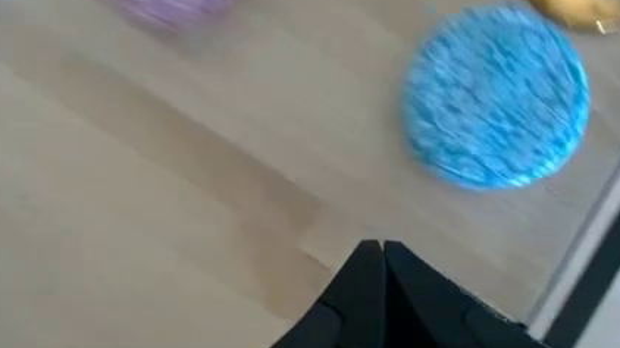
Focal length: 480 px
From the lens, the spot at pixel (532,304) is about eight inches away.
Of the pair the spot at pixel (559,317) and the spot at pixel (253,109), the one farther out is the spot at pixel (253,109).
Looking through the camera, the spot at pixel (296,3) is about eight inches away.
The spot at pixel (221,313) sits thirteen inches from the camera.
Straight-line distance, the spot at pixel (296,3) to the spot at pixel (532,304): six inches.
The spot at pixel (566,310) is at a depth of six inches.
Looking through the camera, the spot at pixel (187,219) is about fourteen inches away.
